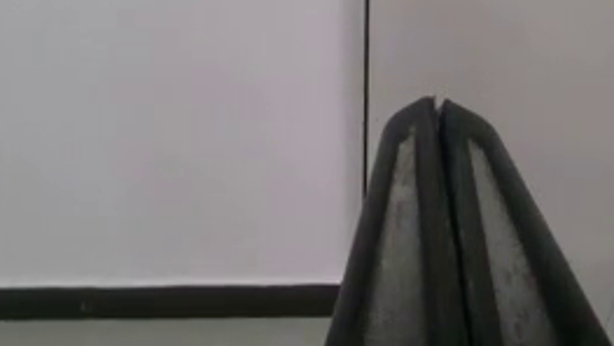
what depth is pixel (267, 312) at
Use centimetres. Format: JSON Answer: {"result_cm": 128.8}
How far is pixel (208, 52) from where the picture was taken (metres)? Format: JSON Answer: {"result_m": 0.957}
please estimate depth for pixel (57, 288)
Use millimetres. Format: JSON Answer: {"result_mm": 1267}
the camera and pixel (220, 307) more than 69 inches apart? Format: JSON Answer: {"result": false}
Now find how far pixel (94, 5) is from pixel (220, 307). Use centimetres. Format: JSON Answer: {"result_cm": 56.2}
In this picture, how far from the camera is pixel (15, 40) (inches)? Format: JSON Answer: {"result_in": 37.7}
